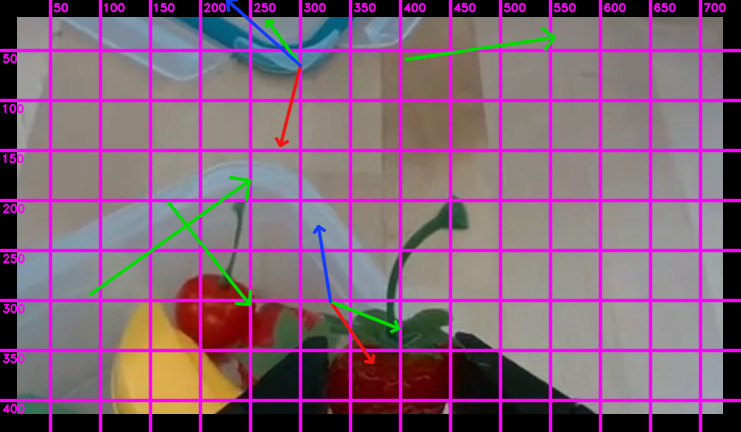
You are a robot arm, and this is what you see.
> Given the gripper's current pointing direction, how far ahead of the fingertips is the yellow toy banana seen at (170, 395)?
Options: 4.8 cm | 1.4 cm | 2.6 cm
2.6 cm
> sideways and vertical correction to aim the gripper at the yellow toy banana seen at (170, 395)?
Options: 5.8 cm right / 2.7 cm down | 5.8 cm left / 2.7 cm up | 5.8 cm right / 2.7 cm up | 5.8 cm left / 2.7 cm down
5.8 cm left / 2.7 cm down
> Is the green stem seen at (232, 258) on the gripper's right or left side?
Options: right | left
left
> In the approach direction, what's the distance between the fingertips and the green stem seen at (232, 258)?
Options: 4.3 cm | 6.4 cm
6.4 cm
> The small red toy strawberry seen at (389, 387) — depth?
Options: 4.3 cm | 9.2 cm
9.2 cm
